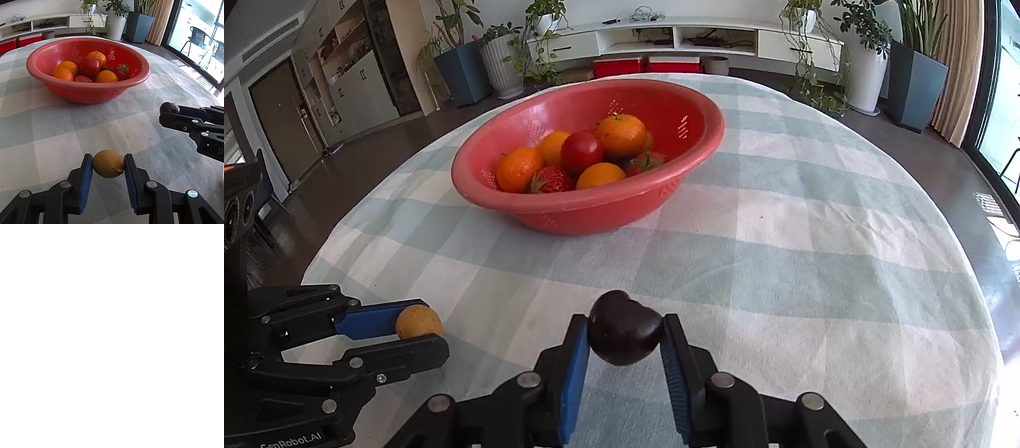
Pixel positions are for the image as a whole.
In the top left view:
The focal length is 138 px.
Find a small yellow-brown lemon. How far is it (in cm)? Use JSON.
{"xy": [109, 166], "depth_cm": 10.9}
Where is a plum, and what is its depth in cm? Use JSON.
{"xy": [169, 108], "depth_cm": 16.4}
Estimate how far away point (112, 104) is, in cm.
21.0
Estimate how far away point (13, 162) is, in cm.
12.7
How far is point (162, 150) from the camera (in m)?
0.17
